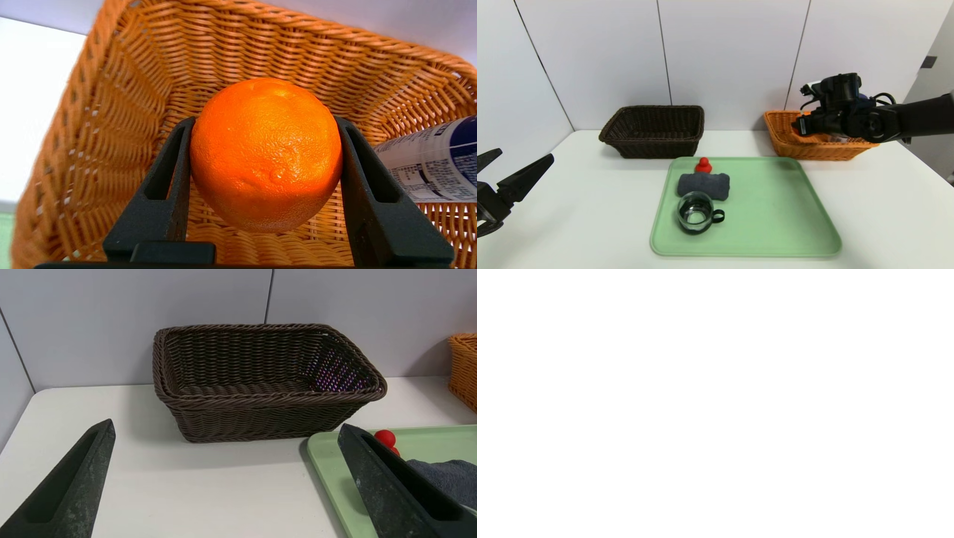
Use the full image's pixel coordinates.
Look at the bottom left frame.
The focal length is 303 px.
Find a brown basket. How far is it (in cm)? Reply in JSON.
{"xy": [258, 410], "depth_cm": 37.1}
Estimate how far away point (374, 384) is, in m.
0.383
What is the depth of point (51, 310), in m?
0.447
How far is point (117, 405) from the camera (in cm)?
50.4
